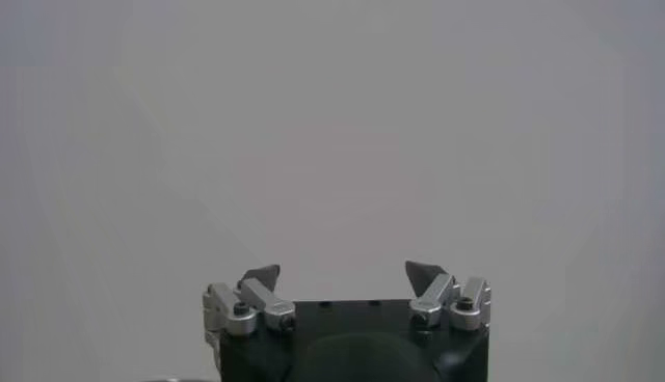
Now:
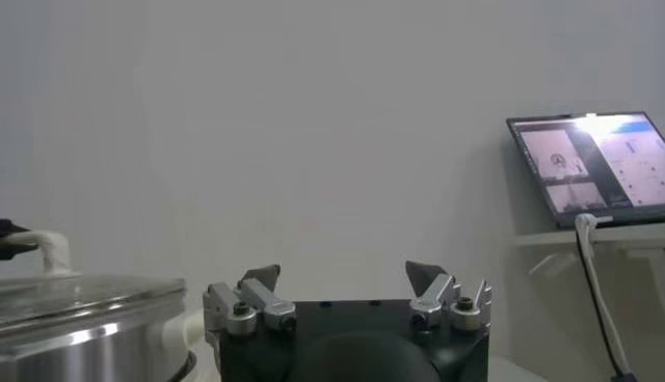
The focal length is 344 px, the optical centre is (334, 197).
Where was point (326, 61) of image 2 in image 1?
[456, 104]
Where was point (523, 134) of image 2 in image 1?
out of view
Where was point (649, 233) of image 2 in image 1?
out of view
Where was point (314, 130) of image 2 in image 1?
[438, 192]
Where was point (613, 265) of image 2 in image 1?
out of view
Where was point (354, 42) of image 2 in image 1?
[495, 75]
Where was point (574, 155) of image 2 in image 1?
out of view
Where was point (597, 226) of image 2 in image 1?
out of view
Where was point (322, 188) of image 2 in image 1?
[447, 266]
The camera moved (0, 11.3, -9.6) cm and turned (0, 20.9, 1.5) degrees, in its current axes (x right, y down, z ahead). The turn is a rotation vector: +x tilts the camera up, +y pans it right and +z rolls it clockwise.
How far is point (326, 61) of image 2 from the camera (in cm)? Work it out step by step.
Match in image 1: (456, 104)
Lens distortion: small
Corrected for the turn = (456, 104) rotated by (0, -20.9, -1.5) degrees = (323, 108)
Parallax in y = 108 − 61 = 47 px
Pixels from centre = 108 − 197 = -89 px
Depth = (focal length × move down − pixels from centre × move ahead) ÷ parallax = (344 × 11.3 − (-89) × (-9.6)) ÷ 47 = (3887.2 − 854.4) ÷ 47 = 3032.8 ÷ 47 = 64.5 cm
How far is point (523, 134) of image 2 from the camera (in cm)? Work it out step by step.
Match in image 1: out of view, so can't triangulate
Depth by eye ≈ 64.9 cm
